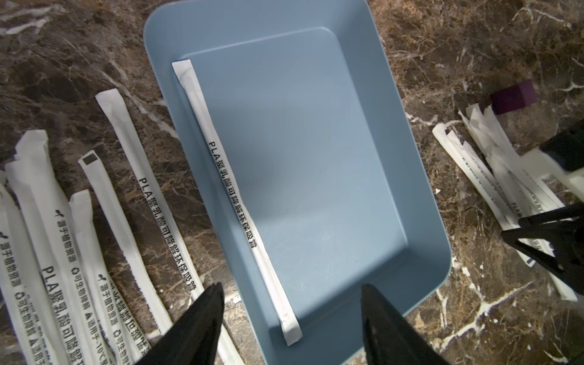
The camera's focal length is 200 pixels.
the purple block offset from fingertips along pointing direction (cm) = 22
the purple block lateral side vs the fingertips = right
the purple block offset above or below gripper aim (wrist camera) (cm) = up: 6
